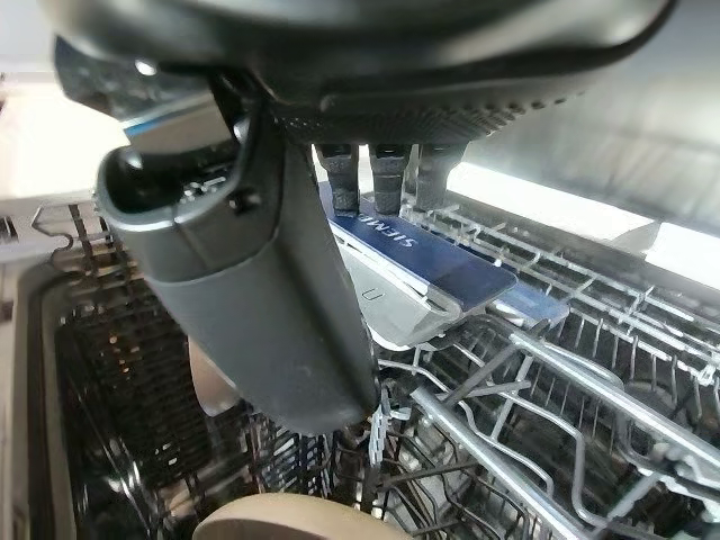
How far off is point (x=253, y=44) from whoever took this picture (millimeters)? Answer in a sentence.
The distance between the lens and point (x=253, y=44) is 45 millimeters.

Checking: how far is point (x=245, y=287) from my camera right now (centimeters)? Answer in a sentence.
The distance between the lens and point (x=245, y=287) is 5.8 centimeters.

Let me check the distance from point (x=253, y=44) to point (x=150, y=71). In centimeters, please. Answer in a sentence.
Measured point to point, point (x=253, y=44) and point (x=150, y=71) are 1.5 centimeters apart.

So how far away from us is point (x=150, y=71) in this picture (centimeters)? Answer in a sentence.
From the lens, point (x=150, y=71) is about 4.7 centimeters away.

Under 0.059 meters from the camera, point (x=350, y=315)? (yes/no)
no

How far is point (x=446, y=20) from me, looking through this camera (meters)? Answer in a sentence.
Looking through the camera, point (x=446, y=20) is about 0.043 meters away.

